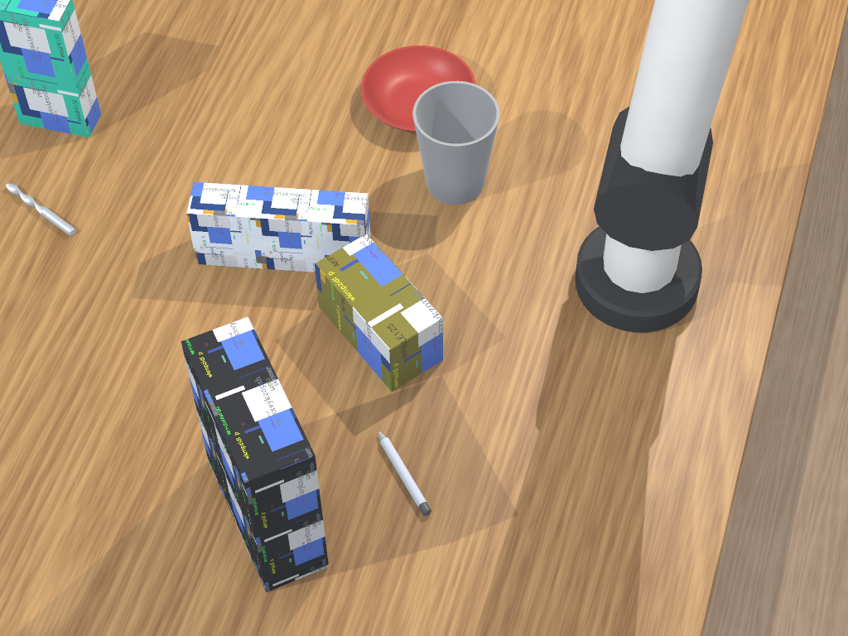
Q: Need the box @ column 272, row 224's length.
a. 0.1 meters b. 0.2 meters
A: b. 0.2 meters
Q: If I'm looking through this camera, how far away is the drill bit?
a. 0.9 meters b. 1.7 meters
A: b. 1.7 meters
